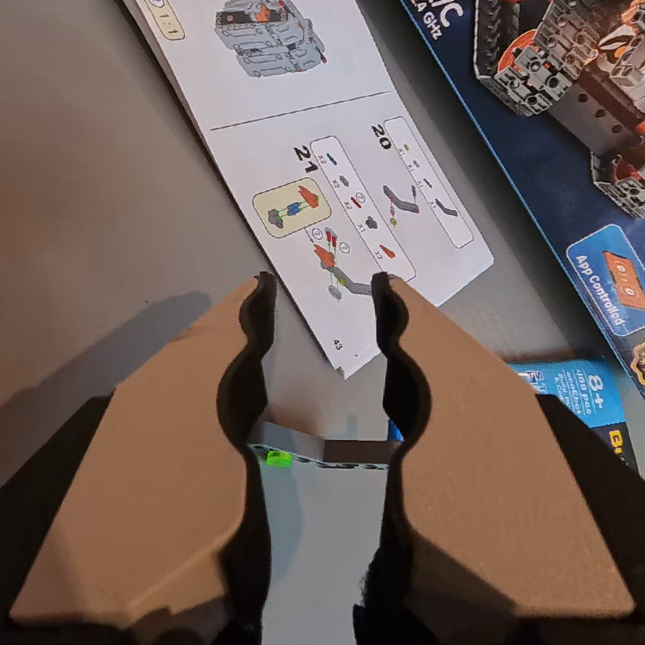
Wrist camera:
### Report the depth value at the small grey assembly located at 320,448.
18.7 centimetres

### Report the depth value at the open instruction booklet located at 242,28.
23.2 centimetres

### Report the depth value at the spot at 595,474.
7.9 centimetres

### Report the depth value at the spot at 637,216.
26.8 centimetres

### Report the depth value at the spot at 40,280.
16.3 centimetres

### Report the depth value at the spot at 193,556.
6.9 centimetres

